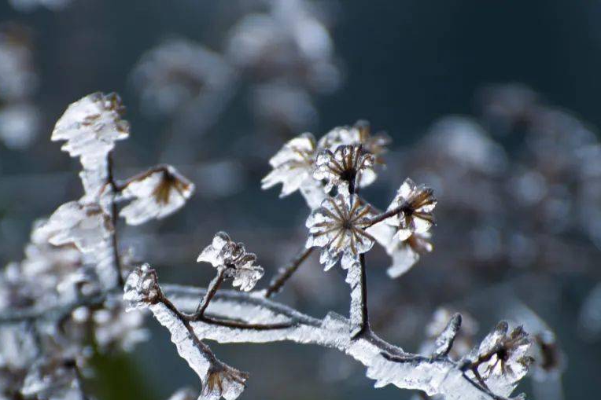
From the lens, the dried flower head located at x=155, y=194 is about 0.22 m away.
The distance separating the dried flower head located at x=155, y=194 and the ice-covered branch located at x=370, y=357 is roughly 0.05 m.
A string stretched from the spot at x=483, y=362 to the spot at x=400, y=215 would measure 0.03 m.
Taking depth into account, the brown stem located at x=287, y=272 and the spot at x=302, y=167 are 0.02 m apart.
